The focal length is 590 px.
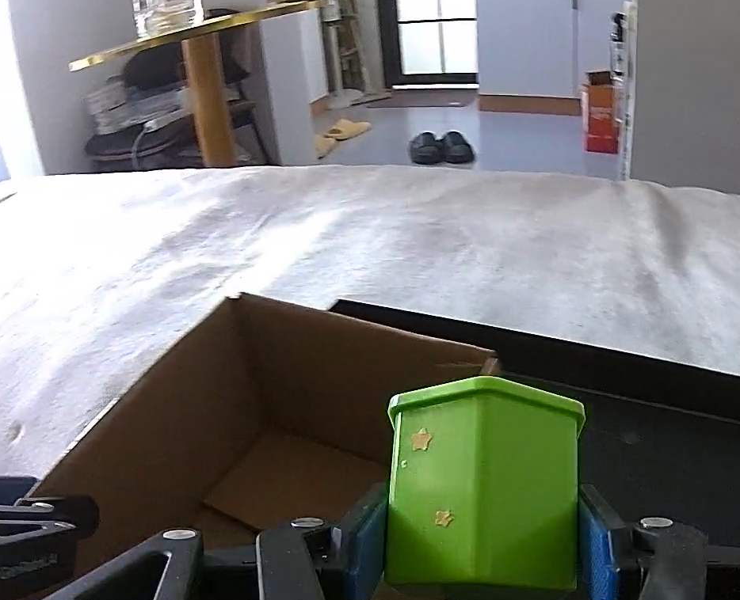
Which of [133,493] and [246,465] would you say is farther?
[246,465]

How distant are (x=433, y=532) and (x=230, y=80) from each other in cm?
174.8

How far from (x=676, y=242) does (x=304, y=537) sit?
53.0 cm

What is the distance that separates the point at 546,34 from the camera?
2.43m

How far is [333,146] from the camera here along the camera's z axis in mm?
2480

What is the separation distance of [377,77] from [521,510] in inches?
136.68

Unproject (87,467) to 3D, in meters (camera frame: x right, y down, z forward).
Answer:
(-0.127, 0.069, 0.232)

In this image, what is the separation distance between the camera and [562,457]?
0.12m

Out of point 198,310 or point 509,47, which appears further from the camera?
point 509,47

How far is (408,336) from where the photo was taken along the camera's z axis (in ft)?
0.85

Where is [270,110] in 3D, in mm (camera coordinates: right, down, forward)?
(-335, -608, 1825)

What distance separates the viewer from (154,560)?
8.3 centimetres

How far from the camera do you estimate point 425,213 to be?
2.112 feet

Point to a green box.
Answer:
(484, 495)

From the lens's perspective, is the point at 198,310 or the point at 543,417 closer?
the point at 543,417

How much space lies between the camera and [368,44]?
126.50 inches

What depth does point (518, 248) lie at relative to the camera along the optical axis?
54.9 centimetres

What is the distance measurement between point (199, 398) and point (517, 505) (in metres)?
0.22
